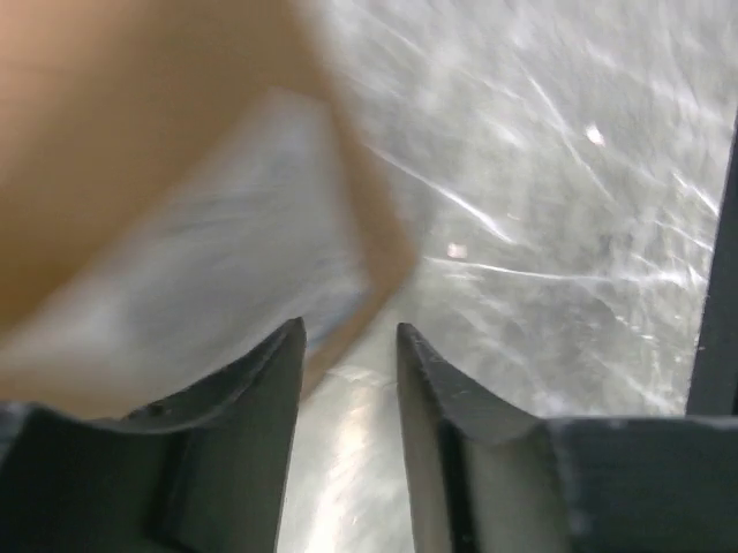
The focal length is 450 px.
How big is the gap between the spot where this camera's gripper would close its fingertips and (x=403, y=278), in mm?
116

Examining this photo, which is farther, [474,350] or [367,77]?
[367,77]

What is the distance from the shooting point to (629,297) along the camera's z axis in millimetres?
245

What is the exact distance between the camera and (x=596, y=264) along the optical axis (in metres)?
0.251

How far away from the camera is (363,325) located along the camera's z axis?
258 mm

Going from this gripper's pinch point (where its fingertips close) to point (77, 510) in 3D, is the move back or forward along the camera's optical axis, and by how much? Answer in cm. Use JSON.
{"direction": "back", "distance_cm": 10.8}

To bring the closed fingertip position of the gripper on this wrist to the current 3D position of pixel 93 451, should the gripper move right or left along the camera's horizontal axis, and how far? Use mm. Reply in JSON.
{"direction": "left", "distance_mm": 20}

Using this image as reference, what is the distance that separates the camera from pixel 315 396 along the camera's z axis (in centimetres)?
26.2

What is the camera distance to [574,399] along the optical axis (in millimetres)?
240

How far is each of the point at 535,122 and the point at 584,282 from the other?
0.332 ft

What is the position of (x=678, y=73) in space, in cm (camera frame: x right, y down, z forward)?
(18.4, -12.2, 26.4)

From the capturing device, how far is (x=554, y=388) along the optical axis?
0.242 m

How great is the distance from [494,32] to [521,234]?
13.6 cm

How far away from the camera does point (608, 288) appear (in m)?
0.248

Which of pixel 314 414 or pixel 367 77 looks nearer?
pixel 314 414

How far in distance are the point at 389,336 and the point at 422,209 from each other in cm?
7.9

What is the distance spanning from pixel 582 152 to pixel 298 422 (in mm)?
230

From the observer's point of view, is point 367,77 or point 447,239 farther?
point 367,77

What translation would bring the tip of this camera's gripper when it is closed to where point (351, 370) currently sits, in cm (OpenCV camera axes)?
(-0.4, 3.5, 11.2)

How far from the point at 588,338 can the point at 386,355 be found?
0.111 meters

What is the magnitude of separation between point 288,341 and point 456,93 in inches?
8.77

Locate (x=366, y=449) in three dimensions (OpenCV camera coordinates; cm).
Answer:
(-0.1, 9.5, 25.2)

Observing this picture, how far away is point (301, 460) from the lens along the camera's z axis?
256 mm

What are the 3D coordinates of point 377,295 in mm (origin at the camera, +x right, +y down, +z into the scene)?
(6, 9, 246)

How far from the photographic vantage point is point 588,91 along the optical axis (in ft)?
0.888
